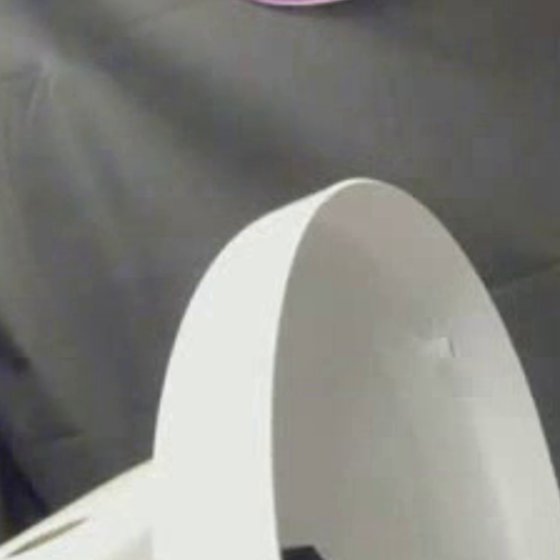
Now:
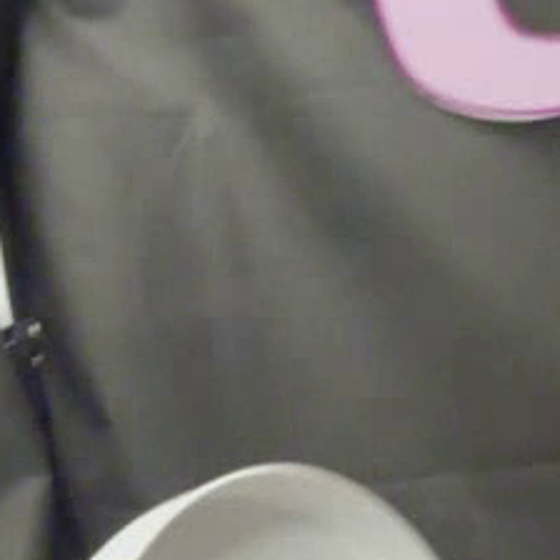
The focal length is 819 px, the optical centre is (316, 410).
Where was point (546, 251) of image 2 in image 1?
[398, 110]
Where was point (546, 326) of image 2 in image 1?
[419, 179]
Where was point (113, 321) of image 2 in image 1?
[7, 266]
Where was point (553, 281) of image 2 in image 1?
[413, 136]
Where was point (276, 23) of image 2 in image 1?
out of view
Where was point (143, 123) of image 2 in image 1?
out of view
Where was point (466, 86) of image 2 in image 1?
out of view
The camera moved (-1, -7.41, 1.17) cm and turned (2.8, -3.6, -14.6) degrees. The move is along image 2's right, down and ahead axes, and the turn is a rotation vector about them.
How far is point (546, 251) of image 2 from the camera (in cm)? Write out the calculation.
In image 1: (398, 110)
Lens distortion: too large to triangulate
Depth ≈ 61.5 cm
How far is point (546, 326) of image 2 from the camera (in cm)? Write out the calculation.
In image 1: (419, 179)
Lens distortion: too large to triangulate
Depth ≈ 62.1 cm
